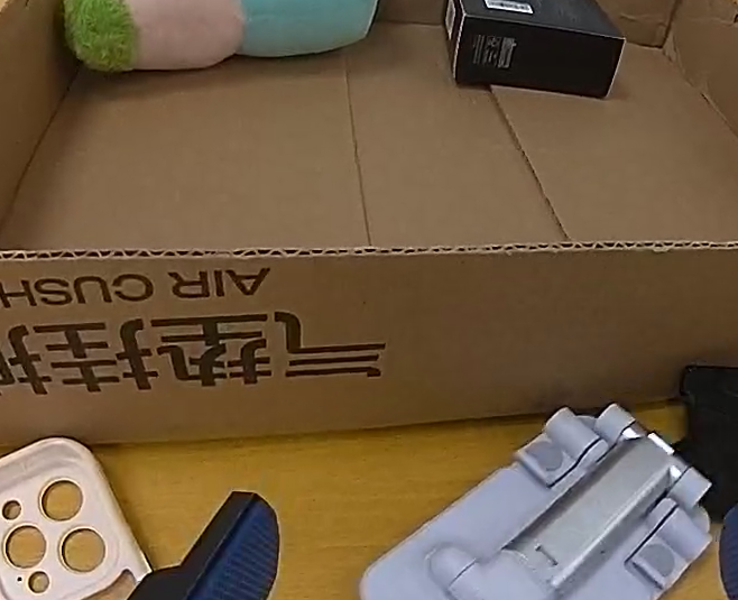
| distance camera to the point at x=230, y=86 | 14.4 inches |
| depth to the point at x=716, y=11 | 16.2 inches |
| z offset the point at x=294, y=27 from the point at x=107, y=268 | 8.1 inches |
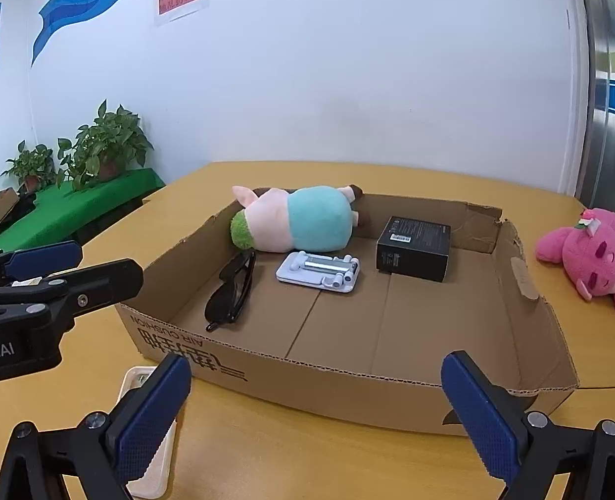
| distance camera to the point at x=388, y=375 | 10.7 inches |
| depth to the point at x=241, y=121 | 39.0 inches |
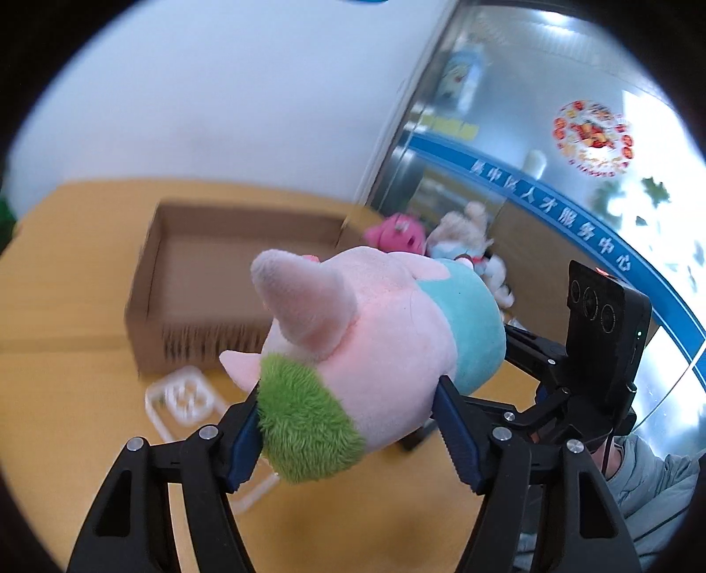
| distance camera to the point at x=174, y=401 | 8.7 inches |
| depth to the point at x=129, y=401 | 7.6 inches |
